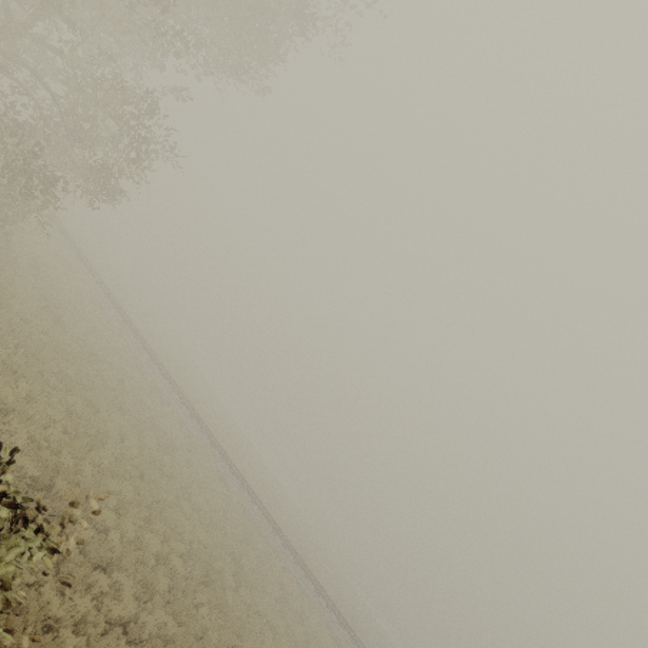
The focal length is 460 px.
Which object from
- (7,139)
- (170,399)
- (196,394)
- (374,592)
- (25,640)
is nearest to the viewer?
(25,640)

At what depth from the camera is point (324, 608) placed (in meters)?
24.8

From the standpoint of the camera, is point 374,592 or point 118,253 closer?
point 118,253

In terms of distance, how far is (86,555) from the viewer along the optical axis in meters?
9.24

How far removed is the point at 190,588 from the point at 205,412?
82.5ft

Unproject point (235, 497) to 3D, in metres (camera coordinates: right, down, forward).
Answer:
(-4.90, 9.59, 24.22)

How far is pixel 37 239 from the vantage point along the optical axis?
80.0ft

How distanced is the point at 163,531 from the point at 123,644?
5485 millimetres

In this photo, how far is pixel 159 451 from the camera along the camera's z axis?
711 inches

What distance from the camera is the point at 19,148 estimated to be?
1620 centimetres

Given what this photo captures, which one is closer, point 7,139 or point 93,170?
point 7,139

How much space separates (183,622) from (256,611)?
6363 millimetres

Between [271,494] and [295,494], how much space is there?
33225 mm

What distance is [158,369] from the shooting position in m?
28.8

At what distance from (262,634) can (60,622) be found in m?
9.77

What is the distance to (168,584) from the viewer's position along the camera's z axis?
11274mm

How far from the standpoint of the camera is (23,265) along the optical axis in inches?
723

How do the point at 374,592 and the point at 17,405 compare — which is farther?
the point at 374,592

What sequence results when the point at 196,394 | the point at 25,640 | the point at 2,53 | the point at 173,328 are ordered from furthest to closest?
the point at 173,328 → the point at 196,394 → the point at 2,53 → the point at 25,640
